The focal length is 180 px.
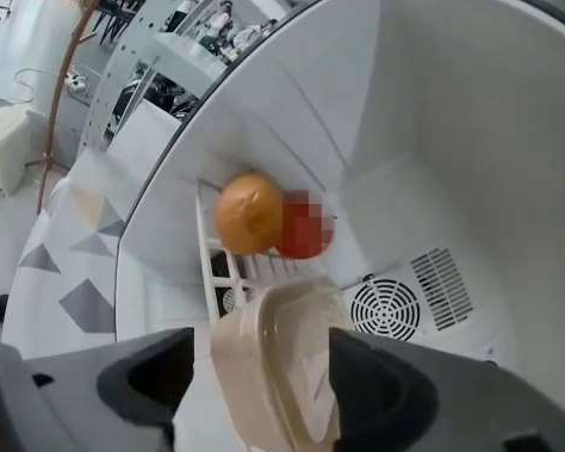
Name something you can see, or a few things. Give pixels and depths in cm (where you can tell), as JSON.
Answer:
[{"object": "round fan grille", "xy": [384, 307], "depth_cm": 18.5}, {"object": "red fruit", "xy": [297, 235], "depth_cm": 19.4}, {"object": "orange", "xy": [249, 212], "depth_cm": 13.3}, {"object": "white wire shelf", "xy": [218, 289]}, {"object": "container", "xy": [279, 377]}]

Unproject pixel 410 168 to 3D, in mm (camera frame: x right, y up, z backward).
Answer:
(165, 75, -207)

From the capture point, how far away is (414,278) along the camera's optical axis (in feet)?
0.593

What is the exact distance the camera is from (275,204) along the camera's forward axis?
0.485 feet

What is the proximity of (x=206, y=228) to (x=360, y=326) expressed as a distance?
0.204 m

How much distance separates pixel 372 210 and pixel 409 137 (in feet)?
0.336

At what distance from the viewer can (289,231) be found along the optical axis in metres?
0.190

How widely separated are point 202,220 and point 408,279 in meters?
0.230

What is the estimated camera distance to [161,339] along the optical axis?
0.051 meters

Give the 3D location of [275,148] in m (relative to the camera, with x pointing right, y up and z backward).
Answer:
(-0.005, 0.077, -0.172)

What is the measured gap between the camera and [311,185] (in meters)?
0.233

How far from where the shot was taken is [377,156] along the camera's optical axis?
0.216 metres

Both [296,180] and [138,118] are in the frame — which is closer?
[296,180]

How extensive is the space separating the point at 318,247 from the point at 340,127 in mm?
130

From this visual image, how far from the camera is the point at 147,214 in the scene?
7.14 inches

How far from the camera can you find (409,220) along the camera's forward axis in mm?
201

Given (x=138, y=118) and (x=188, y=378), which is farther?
(x=138, y=118)

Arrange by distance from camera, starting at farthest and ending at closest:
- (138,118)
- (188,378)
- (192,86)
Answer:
(138,118) → (192,86) → (188,378)
